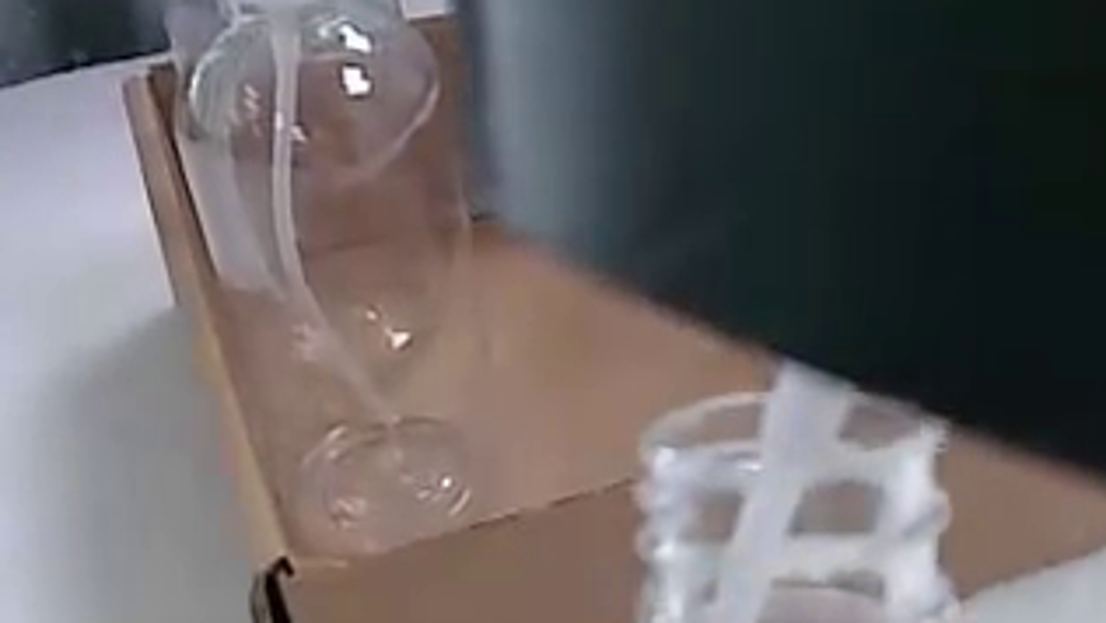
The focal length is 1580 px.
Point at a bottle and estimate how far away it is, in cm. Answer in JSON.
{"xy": [327, 194], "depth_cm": 26.5}
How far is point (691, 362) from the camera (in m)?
0.348
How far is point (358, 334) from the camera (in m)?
0.296
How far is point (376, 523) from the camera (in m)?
0.310
